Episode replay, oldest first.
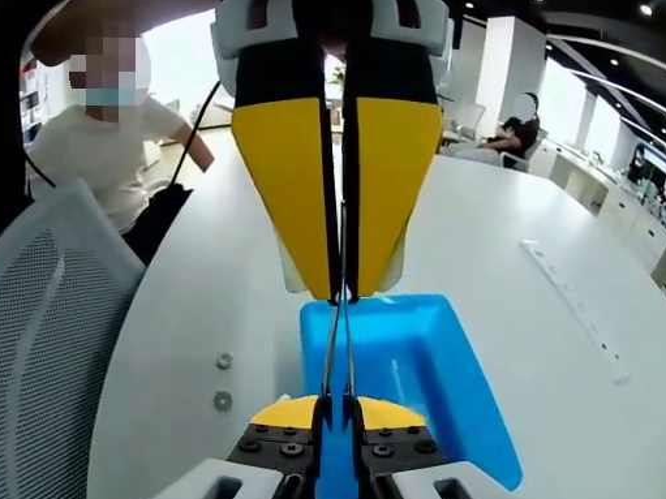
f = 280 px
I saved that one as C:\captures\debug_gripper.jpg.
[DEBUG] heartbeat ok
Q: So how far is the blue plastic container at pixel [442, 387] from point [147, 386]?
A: 252 mm.
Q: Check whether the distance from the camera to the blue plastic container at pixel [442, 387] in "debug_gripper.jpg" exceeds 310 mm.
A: No.
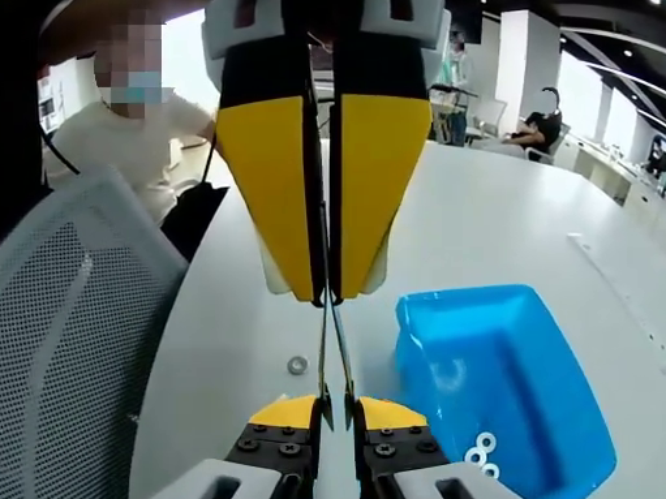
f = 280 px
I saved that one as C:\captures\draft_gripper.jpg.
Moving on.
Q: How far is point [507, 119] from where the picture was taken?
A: 2906 mm.
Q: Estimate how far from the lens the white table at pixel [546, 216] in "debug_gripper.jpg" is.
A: 522 mm.
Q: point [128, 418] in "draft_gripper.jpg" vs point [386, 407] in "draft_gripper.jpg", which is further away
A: Point [128, 418] in "draft_gripper.jpg".
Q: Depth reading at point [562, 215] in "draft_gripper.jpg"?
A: 411 mm.
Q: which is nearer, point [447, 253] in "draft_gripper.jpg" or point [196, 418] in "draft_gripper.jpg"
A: Point [196, 418] in "draft_gripper.jpg".
